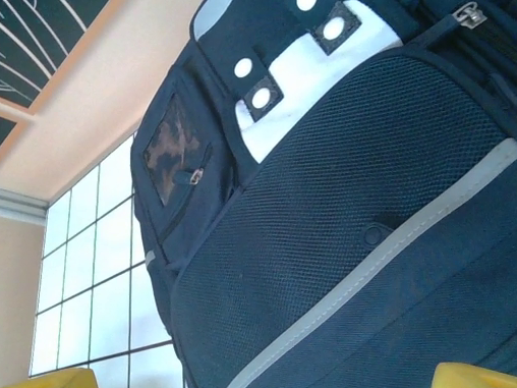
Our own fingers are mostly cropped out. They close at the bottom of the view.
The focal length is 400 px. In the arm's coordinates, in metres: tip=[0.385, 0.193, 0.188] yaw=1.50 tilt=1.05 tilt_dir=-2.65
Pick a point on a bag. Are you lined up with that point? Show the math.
Bag: at (355, 163)
Going straight down, the gripper lands at: (423, 385)
Error right in the picture ≈ -0.019 m
Error up in the picture ≈ 0.106 m
Picture right, in the arm's axes = (cos(yaw), sin(yaw)) = (cos(1.50), sin(1.50)) = (0.071, 0.997)
Picture up, in the arm's axes = (-sin(yaw), cos(yaw)) = (-0.997, 0.071)
Move = error right · picture right + error up · picture up = -0.019 · (0.071, 0.997) + 0.106 · (-0.997, 0.071) = (-0.107, -0.011) m
Target = tip + move = (0.385, 0.193) + (-0.107, -0.011) = (0.278, 0.182) m
Length of the move = √((-0.107)² + (-0.011)²) = 0.108 m
Lined up (within 0.02 m)? 0.108 ≥ 0.02, so no
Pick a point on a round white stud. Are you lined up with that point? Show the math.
Round white stud: at (333, 30)
Going straight down, the gripper lands at: (423, 385)
Error right in the picture ≈ -0.022 m
Error up in the picture ≈ 0.200 m
Picture right, in the arm's axes = (cos(yaw), sin(yaw)) = (cos(1.50), sin(1.50)) = (0.071, 0.997)
Picture up, in the arm's axes = (-sin(yaw), cos(yaw)) = (-0.997, 0.071)
Move = error right · picture right + error up · picture up = -0.022 · (0.071, 0.997) + 0.200 · (-0.997, 0.071) = (-0.201, -0.008) m
Target = tip + move = (0.385, 0.193) + (-0.201, -0.008) = (0.184, 0.185) m
Length of the move = √((-0.201)² + (-0.008)²) = 0.201 m
Lined up (within 0.02 m)? 0.201 ≥ 0.02, so no
